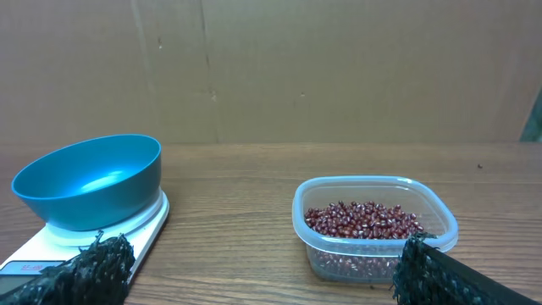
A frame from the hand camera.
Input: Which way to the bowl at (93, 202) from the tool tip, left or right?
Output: left
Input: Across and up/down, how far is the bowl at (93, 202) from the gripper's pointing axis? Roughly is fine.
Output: 0.19 m to the left, 0.10 m down
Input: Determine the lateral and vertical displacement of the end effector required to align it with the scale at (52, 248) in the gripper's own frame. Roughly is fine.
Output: 0.26 m to the left, 0.17 m down
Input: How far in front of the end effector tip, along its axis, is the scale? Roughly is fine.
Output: 0.17 m
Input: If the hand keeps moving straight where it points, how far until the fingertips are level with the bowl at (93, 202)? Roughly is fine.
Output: 0.17 m
